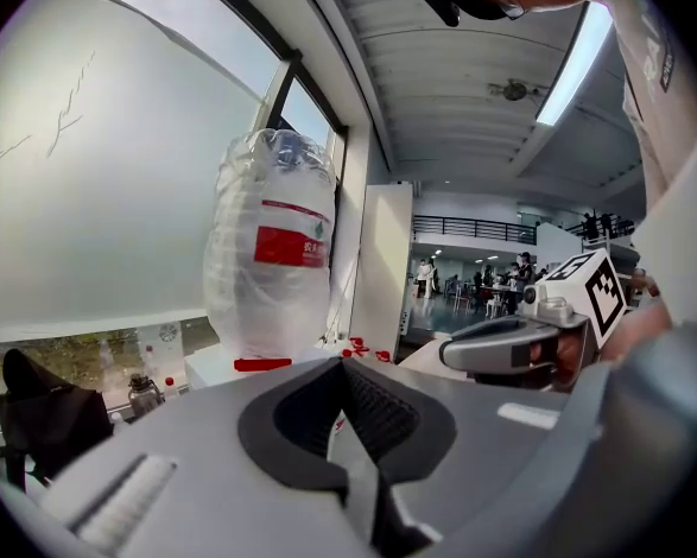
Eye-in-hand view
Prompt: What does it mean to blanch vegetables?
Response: Boiling them briefly, then cooling them quickly.

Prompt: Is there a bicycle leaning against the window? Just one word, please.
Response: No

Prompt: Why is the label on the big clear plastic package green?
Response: It's actually red and white.

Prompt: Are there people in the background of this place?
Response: Yes, several people can be seen in the background.

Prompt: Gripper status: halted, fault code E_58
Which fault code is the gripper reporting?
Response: The gripper is reporting fault code E_58.

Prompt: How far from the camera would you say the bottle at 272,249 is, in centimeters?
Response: 26.3 cm

